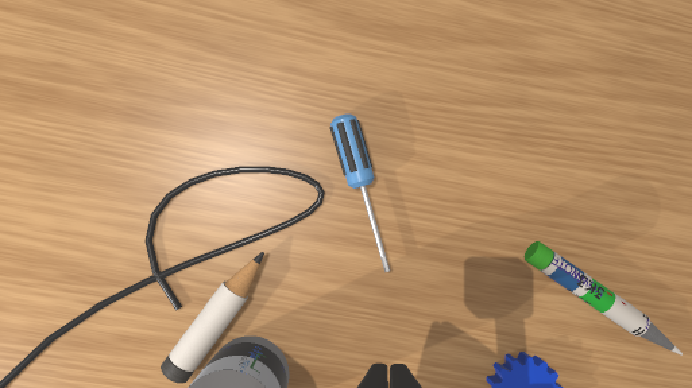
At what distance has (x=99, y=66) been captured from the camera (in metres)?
0.308

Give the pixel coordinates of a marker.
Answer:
[209, 324]

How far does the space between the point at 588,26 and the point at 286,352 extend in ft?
1.026

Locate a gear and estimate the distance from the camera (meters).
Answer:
(518, 379), 0.294 meters

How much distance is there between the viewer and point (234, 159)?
308 millimetres

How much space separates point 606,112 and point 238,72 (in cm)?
26.2

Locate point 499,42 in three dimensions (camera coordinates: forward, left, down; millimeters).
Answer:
(316, -110, -109)

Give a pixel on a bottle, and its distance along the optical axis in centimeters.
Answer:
(238,383), 22.8 centimeters

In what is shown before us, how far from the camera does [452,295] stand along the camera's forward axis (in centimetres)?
30.9

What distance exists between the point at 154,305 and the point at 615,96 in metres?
0.348

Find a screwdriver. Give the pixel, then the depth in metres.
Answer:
(356,166), 0.292 metres

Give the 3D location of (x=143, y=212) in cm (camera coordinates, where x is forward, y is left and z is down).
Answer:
(30.5, 13.0, 1.1)

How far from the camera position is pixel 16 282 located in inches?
11.88

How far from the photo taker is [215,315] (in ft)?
0.937

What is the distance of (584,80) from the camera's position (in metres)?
0.317

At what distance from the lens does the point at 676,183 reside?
316mm

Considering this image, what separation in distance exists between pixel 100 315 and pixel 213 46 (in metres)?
0.188

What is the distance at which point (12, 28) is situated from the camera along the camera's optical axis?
30.8 centimetres
